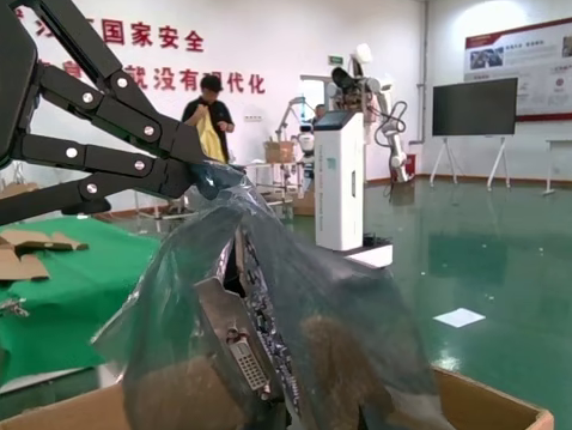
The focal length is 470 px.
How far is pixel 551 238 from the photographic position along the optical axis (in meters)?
4.099

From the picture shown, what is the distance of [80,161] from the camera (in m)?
0.196

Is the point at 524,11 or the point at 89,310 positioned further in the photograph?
the point at 524,11

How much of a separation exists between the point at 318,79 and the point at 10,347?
641.4cm

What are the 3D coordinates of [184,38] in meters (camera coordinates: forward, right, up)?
(5.840, -1.225, 2.129)

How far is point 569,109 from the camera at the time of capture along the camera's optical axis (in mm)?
5964

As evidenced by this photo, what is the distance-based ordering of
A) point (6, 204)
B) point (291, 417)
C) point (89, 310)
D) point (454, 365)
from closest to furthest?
point (291, 417) → point (6, 204) → point (89, 310) → point (454, 365)

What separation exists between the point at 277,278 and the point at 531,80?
714.0 centimetres

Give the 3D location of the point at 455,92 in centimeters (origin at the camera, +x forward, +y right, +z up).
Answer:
(679.5, 244.0, 175.4)

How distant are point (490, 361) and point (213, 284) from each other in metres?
2.340

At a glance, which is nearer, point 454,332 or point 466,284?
point 454,332

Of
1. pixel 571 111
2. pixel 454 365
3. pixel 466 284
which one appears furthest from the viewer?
pixel 571 111

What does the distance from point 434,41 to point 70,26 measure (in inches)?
307.94

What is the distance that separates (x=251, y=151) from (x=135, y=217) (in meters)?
1.742

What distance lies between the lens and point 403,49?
7.345 metres

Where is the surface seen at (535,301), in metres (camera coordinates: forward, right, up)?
(2.813, 1.538, -0.530)

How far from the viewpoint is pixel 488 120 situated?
6.446m

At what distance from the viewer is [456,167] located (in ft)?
22.991

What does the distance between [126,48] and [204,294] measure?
5952 millimetres

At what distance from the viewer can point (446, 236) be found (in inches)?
171.99

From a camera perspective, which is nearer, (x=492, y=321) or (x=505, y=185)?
(x=492, y=321)

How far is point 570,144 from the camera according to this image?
594.7cm

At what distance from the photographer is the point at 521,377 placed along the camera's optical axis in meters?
2.017
